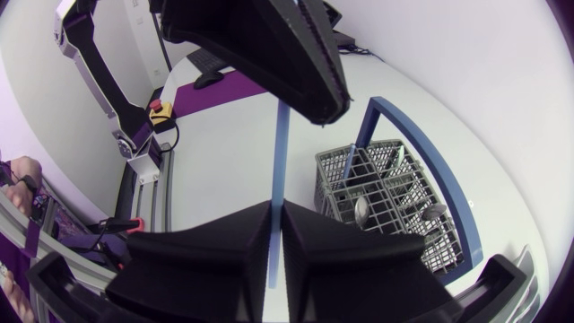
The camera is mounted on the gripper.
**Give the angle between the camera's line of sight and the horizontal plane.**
About 49 deg

